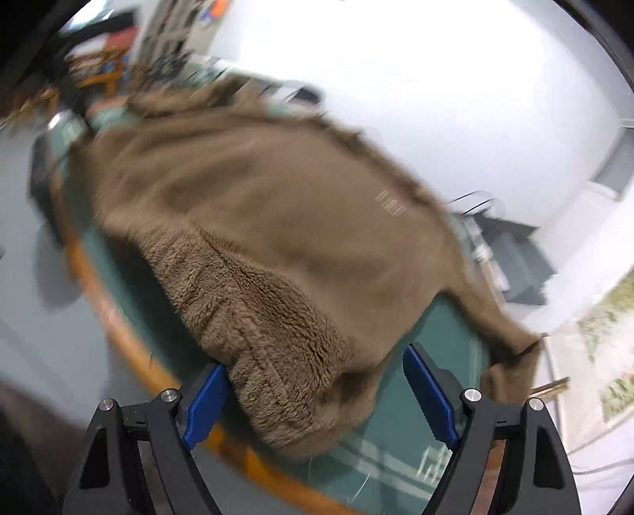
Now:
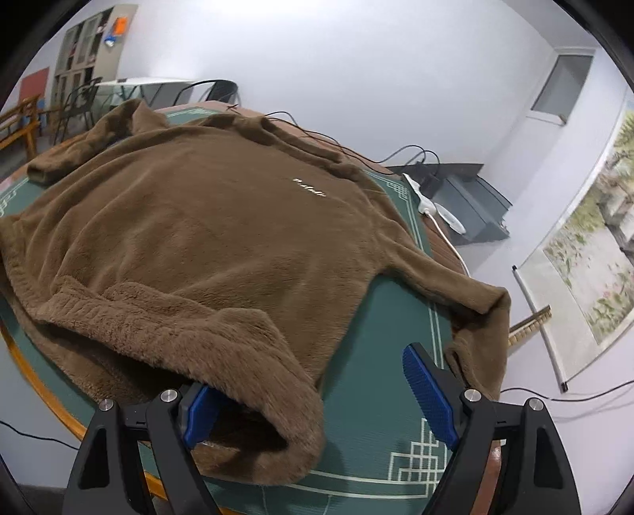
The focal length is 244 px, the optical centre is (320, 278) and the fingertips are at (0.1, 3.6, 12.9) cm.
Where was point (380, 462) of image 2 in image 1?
[414, 461]
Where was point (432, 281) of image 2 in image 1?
[482, 313]
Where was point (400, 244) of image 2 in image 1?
[462, 274]
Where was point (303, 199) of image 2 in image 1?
[385, 212]
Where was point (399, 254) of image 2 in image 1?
[460, 281]
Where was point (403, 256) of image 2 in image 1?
[464, 285]
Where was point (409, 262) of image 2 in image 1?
[467, 291]
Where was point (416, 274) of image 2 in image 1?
[471, 303]
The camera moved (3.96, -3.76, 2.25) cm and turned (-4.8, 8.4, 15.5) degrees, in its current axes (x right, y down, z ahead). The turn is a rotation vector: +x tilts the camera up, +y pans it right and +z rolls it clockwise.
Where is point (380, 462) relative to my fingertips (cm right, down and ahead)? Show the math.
Match in image 1: (414, 461)
Lens distortion: too large to triangulate
Depth ≈ 14.8 cm
Right of the camera ≈ 4.7 cm
Down from the camera ≈ 14.5 cm
Offset = (right, down, depth) − fingertips = (4.7, 14.5, 14.8) − (0.1, 3.6, 12.9) = (4.6, 10.9, 1.9) cm
Would the fingertips close on that exact spot? no
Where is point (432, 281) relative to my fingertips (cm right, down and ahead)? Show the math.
Match in image 1: (482, 313)
Lens distortion: large, but it mostly cancels out here
Corrected for the turn = (482, 313) rotated by (4.8, -8.4, -15.5) degrees = (435, 254)
Disparity in y = 254 − 281 = -27 px
Pixels from centre = 254 − 278 = -24 px
Depth = (focal length × move down − pixels from centre × move ahead) / disparity = (244 × (-3.76) − (-24) × 2.25) / (-27) = (-917.44 − (-54)) / (-27) = -863.44 / (-27) = 32.0 cm
Right of the camera ≈ 15.8 cm
Down from the camera ≈ 0.3 cm
Offset = (right, down, depth) − fingertips = (15.8, 0.3, 32.0) − (0.1, 3.6, 12.9) = (15.7, -3.3, 19.1) cm
Would the fingertips close on that exact spot? no
